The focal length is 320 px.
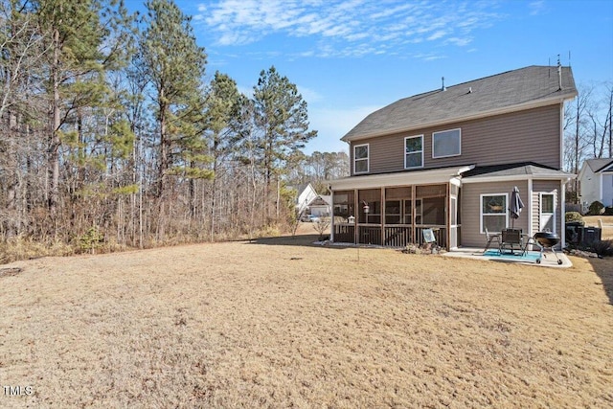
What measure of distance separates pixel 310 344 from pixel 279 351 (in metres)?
0.39

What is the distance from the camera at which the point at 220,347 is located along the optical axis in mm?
3693

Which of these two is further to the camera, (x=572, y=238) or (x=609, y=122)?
(x=609, y=122)

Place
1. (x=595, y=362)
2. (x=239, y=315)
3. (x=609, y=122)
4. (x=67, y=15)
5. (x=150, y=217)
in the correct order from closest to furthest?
1. (x=595, y=362)
2. (x=239, y=315)
3. (x=67, y=15)
4. (x=150, y=217)
5. (x=609, y=122)

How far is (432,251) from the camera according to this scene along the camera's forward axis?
415 inches

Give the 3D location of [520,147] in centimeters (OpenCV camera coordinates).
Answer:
(795, -210, 1177)

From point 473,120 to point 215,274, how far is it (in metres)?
11.4

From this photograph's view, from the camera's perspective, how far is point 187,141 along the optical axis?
51.5 feet

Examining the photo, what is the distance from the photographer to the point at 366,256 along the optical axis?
33.0 feet

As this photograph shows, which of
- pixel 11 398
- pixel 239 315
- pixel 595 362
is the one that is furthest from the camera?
pixel 239 315

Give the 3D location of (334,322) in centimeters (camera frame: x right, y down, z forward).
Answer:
(39, 164, 442)

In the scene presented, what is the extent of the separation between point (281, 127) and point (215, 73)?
6246 mm

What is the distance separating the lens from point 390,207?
50.6 feet

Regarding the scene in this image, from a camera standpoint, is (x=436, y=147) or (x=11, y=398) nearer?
(x=11, y=398)

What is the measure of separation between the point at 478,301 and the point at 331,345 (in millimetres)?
3030

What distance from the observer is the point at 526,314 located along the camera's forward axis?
15.3 feet

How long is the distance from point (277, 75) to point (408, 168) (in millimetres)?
13281

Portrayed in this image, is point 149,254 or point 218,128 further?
point 218,128

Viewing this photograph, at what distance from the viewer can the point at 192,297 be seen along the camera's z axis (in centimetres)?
573

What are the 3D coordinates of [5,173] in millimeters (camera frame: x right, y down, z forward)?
(-10298, -1048, 10836)

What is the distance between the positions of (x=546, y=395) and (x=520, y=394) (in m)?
0.21

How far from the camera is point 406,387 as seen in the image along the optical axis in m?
2.84

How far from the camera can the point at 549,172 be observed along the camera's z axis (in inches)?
409
